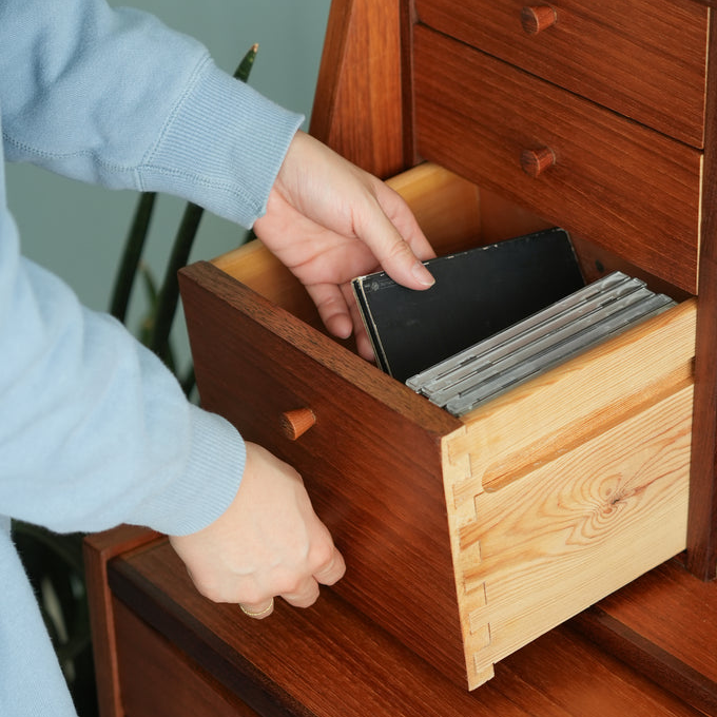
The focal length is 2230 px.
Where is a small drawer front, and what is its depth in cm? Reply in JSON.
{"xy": [338, 453], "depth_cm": 115.0}
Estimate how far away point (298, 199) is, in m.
1.223
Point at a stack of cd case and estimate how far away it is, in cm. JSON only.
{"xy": [539, 342], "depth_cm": 118.5}
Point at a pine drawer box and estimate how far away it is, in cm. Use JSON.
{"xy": [446, 475], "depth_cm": 107.0}
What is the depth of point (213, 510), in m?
1.080
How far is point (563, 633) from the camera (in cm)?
120.2
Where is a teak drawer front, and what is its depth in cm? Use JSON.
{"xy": [560, 18], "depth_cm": 115.8}
